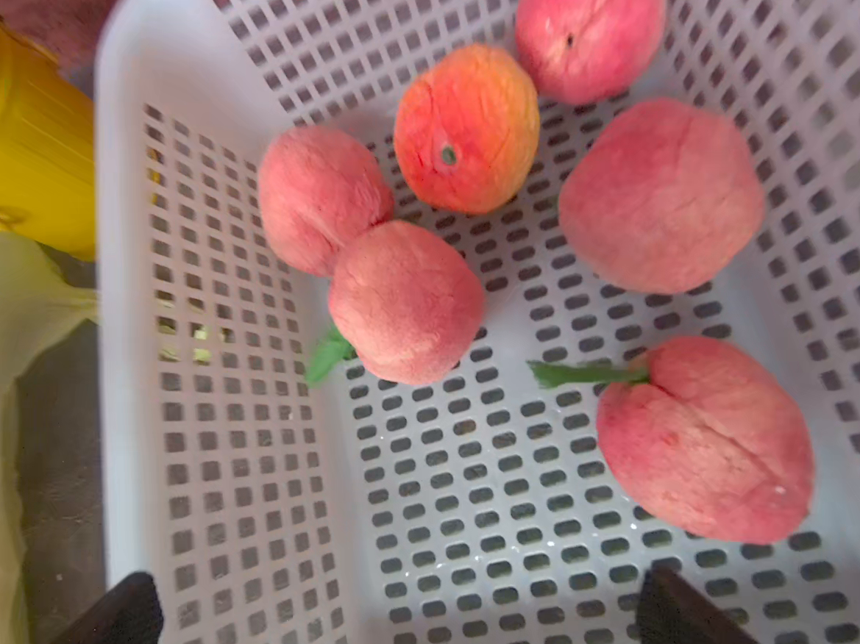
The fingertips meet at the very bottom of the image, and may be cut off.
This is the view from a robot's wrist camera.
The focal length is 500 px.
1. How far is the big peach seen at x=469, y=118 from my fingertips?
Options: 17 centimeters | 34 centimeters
17 centimeters
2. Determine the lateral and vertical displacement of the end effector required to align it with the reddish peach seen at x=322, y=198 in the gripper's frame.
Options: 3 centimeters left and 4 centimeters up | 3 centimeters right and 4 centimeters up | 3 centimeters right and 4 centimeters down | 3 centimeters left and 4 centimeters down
3 centimeters left and 4 centimeters up
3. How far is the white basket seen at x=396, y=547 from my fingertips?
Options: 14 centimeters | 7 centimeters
14 centimeters
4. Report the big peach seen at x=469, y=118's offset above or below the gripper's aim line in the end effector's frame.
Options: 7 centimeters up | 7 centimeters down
7 centimeters up
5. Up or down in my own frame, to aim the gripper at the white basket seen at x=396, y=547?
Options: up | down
down
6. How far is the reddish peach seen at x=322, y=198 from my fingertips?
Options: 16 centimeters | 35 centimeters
16 centimeters
